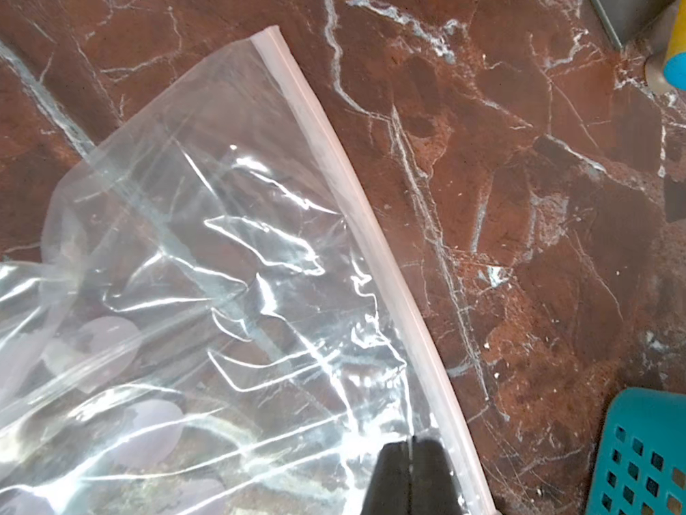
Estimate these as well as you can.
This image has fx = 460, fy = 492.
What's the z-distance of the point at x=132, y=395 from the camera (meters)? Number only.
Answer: 0.196
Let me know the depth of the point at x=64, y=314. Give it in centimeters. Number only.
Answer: 18.8
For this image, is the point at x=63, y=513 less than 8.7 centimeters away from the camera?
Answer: nope
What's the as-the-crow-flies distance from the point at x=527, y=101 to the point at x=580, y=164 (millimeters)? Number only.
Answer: 45
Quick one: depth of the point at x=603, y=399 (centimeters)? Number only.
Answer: 24.4
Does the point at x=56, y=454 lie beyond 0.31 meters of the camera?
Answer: nope
